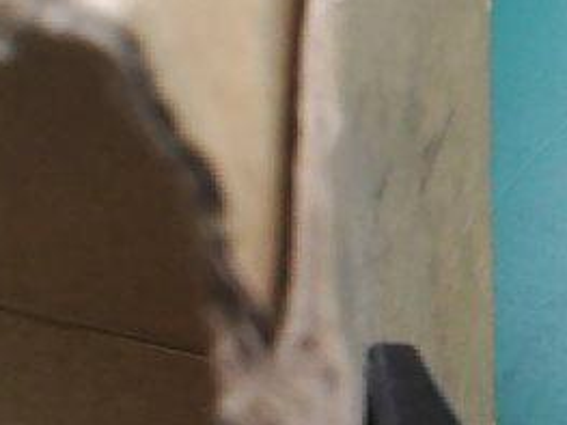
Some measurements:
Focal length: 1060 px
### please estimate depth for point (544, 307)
~10.6 inches

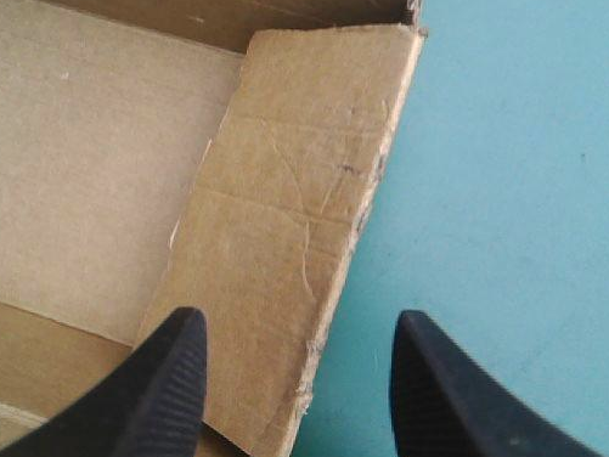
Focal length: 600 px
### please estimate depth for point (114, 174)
~13.0 inches

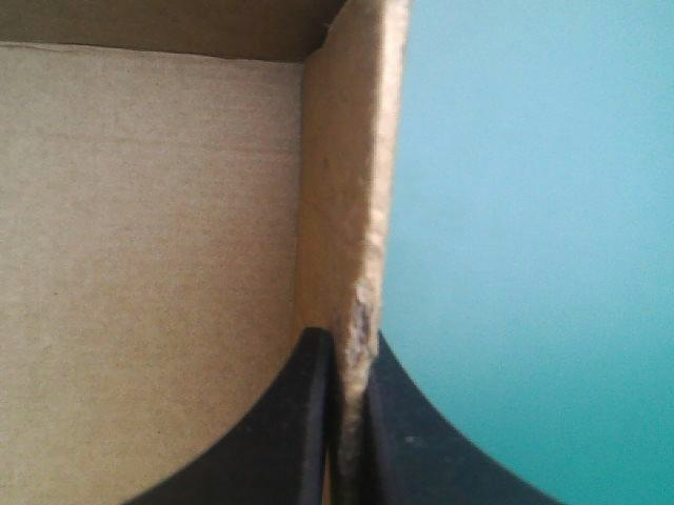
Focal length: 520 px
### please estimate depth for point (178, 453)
~7.8 inches

